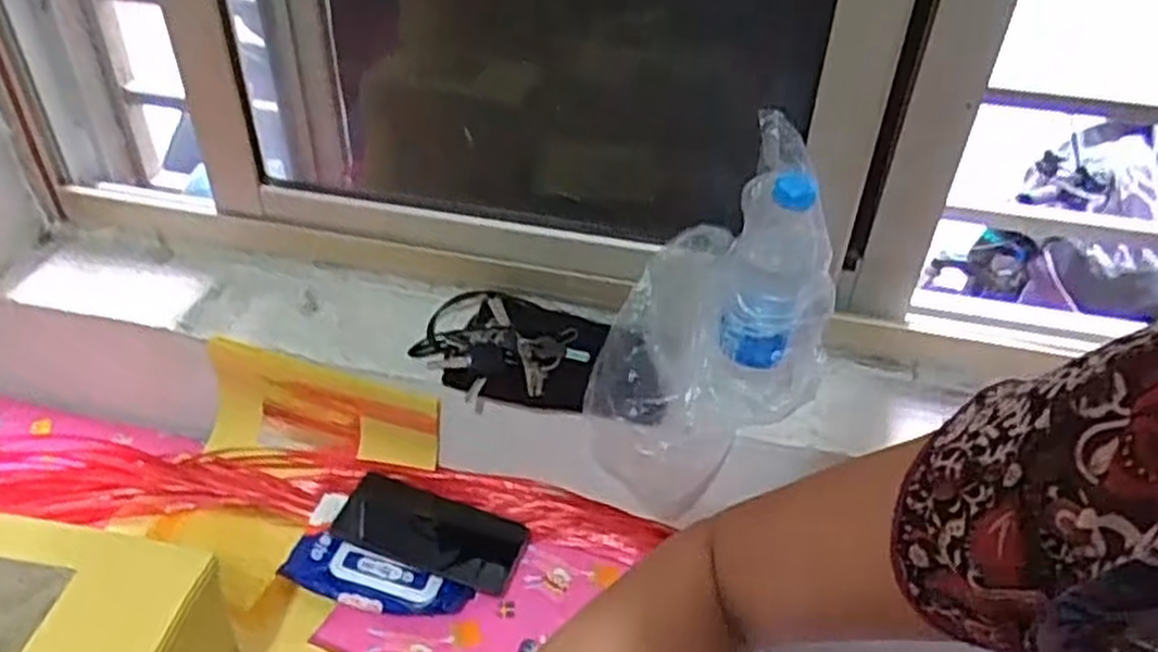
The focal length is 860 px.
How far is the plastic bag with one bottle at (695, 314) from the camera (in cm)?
68.4
